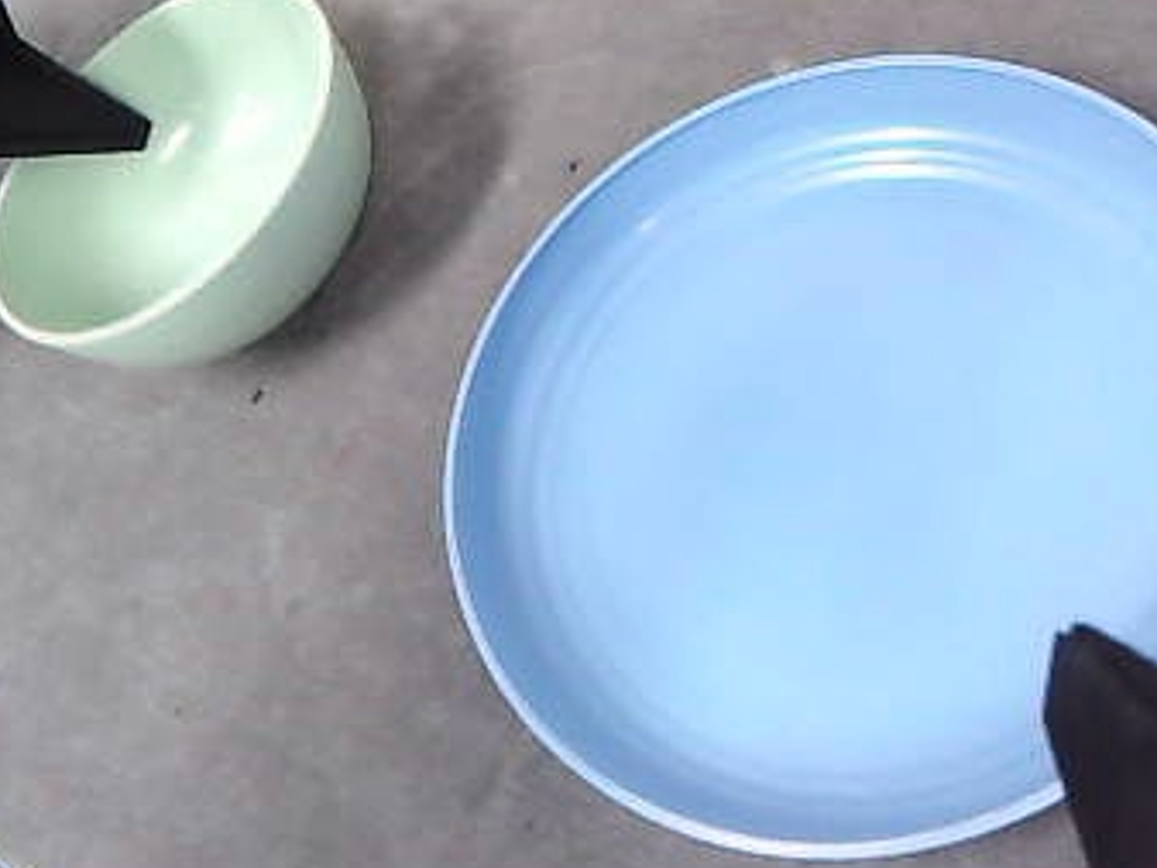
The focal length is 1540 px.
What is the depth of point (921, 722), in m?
0.34
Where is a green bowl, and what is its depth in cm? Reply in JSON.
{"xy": [193, 176], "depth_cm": 52.5}
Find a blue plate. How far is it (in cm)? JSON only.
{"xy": [880, 454], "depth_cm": 37.0}
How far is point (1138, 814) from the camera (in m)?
0.11
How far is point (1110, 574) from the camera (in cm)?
33.3
